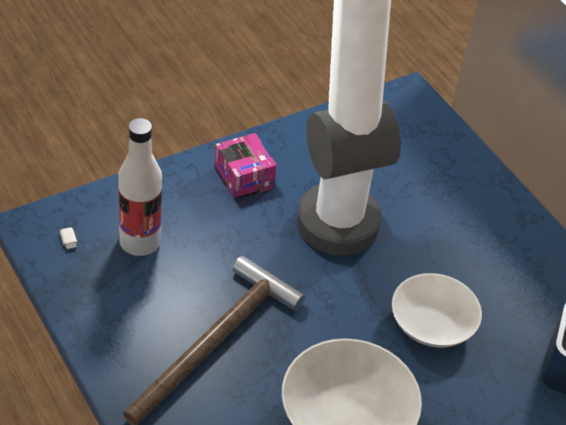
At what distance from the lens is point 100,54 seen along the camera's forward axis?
349.0 centimetres

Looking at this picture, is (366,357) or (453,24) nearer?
(366,357)

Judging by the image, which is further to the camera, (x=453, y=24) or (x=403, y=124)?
(x=453, y=24)

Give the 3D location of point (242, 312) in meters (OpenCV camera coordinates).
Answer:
(-0.056, 0.138, 1.702)

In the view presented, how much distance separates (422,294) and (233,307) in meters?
0.28

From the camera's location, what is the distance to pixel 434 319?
5.733 ft

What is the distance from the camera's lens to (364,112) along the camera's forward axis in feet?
5.43

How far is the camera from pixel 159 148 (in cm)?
325.6

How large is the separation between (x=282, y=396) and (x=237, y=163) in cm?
41.8

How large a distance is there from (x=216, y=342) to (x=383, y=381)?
9.16 inches

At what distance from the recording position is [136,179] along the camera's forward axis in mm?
1675

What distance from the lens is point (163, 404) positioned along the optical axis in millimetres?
1616

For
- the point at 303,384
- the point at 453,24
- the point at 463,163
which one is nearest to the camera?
the point at 303,384

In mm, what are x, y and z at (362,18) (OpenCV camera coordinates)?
(101, -247, 1566)

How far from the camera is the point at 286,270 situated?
5.873 feet

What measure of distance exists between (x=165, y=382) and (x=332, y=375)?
22.6 cm

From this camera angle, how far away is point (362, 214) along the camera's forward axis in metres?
1.81
